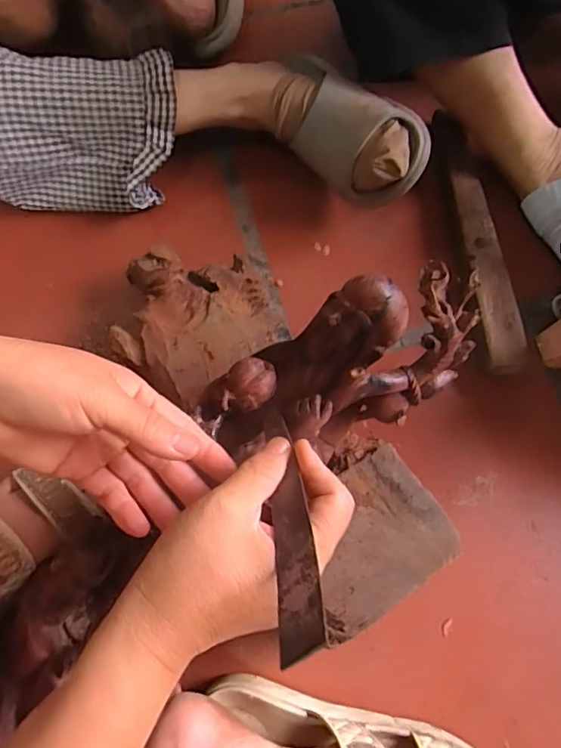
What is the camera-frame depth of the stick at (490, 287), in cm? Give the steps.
Edge pixels: (469, 175), (511, 372)
Actual span parallel to the image plane: about 21.3 cm
Apparent span = sqrt((511 - 469)^2 + (372 - 175)^2) = 201 px
Focal length: about 520 px
Distance = focal length * actual span / apparent span = 520 * 21.3 / 201 = 55.1 cm
